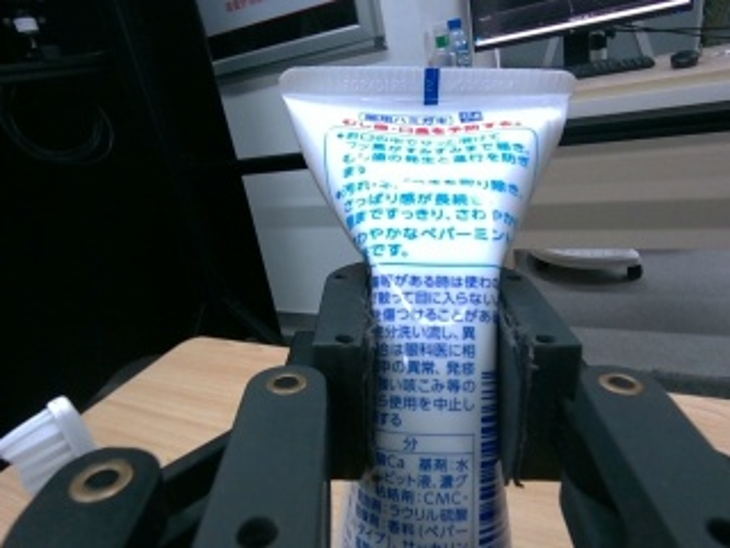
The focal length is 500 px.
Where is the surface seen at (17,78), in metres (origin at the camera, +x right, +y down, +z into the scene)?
(-0.780, -0.438, 1.129)

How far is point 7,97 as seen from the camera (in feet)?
3.686

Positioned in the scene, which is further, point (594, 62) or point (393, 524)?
point (594, 62)

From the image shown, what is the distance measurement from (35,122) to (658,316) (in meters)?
1.727

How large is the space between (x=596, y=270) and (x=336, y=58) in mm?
1145

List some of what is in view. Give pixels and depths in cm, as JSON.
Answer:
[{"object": "white toothpaste tube", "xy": [427, 252], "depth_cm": 9.1}]

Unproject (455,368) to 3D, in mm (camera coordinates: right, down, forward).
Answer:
(16, 17, 87)

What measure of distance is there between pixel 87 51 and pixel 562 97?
148.7 centimetres

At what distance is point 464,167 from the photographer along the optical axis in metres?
0.094

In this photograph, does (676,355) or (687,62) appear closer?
(687,62)

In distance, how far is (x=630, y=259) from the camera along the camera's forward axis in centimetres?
160.4

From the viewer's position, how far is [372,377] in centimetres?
8.4

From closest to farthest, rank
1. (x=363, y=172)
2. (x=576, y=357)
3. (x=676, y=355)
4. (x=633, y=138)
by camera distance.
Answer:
1. (x=576, y=357)
2. (x=363, y=172)
3. (x=633, y=138)
4. (x=676, y=355)

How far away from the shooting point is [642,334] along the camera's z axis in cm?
136.8

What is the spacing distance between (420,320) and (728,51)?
1.484 m

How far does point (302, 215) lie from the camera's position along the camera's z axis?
154.9 centimetres

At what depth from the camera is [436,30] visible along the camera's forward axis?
4.450 feet

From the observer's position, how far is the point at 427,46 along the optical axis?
1347mm
